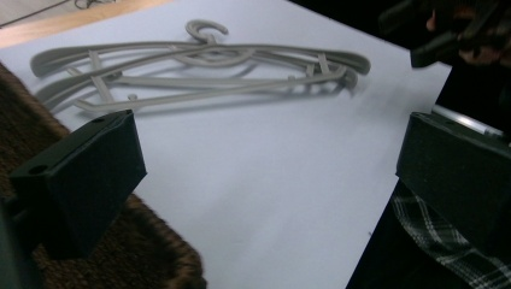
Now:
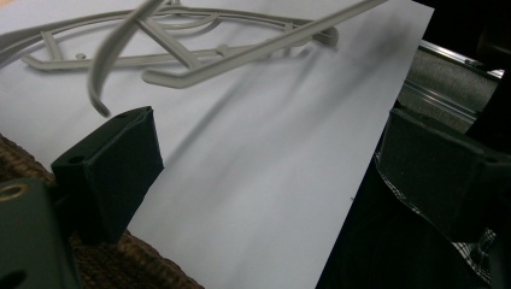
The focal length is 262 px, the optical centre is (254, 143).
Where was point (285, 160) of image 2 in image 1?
[299, 187]
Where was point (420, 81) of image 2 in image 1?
hidden
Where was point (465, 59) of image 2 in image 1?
[485, 129]
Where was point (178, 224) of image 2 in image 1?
[183, 235]
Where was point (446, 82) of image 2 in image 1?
hidden
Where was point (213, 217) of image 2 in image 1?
[220, 233]
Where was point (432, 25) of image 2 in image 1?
[448, 95]
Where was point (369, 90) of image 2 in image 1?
[388, 132]
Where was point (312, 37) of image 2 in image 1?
[333, 81]
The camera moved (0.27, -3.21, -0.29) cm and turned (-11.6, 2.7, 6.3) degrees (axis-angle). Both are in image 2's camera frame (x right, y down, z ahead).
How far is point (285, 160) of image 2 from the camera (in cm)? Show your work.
In image 1: (299, 187)
Lens distortion: small
With the camera's turn undone = (299, 187) rotated by (11.6, -2.7, -6.3) degrees = (288, 129)
Parallax in y = 129 - 160 = -31 px
Pixels from centre = 129 - 143 = -14 px
Depth = (focal length × move down - pixels from centre × move ahead) / parallax = (262 × (-3.21) - (-14) × (-0.29)) / (-31) = (-841.02 - 4.06) / (-31) = -845.08 / (-31) = 27.3 cm
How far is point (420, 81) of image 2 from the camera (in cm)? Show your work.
In image 1: hidden, so can't triangulate
Estimated depth ≈ 132.9 cm
